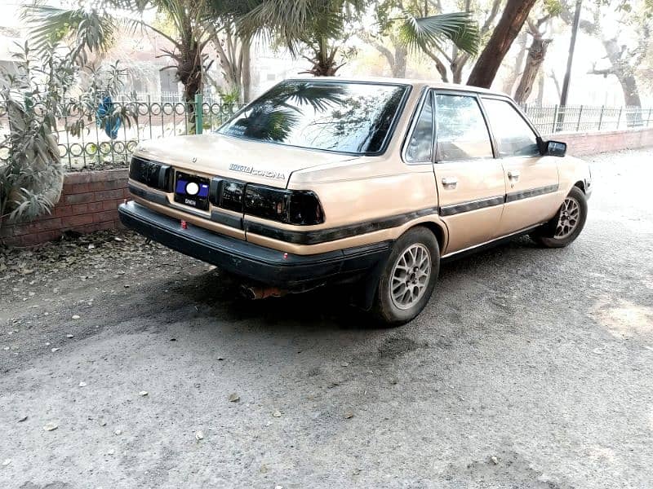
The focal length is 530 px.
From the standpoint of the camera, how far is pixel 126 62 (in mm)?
22250

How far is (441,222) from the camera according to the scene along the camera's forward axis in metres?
3.94

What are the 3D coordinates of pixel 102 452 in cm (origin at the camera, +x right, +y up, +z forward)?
(-106, -99, 252)

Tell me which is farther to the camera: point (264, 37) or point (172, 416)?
point (264, 37)

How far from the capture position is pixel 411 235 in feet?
12.3

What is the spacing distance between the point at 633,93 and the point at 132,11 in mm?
30525

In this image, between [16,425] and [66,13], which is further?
[66,13]

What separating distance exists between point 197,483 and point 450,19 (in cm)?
778

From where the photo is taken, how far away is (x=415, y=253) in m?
3.87

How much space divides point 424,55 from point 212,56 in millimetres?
25628

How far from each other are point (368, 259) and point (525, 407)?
4.15 feet

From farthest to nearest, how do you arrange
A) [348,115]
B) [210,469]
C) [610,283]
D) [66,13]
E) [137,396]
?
[66,13] → [610,283] → [348,115] → [137,396] → [210,469]

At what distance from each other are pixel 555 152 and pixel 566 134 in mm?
10224

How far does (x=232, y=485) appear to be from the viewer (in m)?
2.36

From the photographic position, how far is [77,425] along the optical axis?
2.70m

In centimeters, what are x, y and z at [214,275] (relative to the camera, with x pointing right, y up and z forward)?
(-101, -28, 477)

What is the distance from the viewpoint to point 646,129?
19.0 meters

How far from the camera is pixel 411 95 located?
12.7 feet

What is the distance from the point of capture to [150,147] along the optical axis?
393cm

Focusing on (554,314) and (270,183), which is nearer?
(270,183)

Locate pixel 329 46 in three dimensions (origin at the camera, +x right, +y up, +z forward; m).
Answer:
(0.05, 3.42, 9.16)

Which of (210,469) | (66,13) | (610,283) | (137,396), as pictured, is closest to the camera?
(210,469)

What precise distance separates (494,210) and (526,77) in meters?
12.1
